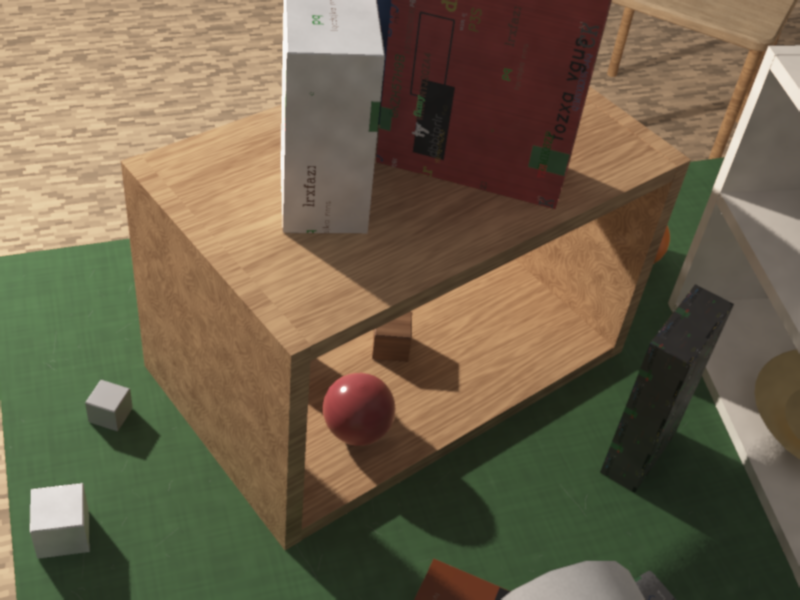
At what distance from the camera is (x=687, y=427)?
1075mm

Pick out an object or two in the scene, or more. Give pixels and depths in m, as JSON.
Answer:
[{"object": "cube", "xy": [393, 339], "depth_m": 1.053}]

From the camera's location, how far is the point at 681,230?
128.6 centimetres

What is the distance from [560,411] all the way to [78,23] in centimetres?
236.0

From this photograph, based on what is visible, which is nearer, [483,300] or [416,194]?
[416,194]

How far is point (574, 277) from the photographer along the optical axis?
1.125m

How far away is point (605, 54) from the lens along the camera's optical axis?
313.6cm

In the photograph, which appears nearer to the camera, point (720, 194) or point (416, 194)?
point (416, 194)

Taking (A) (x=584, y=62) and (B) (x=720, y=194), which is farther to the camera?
(B) (x=720, y=194)

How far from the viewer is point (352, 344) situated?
3.567 ft

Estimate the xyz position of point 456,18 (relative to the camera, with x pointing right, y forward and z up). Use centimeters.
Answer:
(4.2, 79.5, 20.8)

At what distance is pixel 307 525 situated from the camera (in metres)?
0.936

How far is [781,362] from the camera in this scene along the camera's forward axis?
3.621ft

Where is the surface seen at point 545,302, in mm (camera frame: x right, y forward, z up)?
(156, 1155, -3)

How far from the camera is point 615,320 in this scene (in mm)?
1099

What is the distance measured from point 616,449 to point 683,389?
0.102 m

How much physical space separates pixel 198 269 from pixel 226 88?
6.903ft

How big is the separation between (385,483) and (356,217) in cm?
27.4
